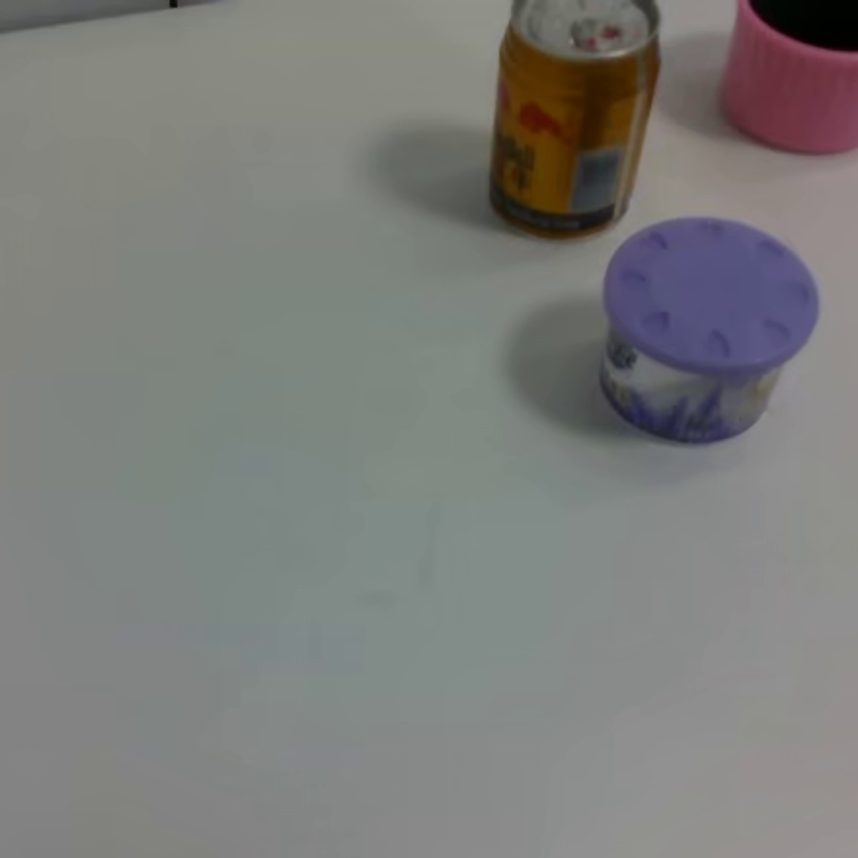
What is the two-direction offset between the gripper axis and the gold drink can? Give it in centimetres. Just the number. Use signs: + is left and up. [-8, 2]
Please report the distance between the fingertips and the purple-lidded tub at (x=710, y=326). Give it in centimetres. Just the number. 34
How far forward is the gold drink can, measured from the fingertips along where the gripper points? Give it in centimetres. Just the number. 39
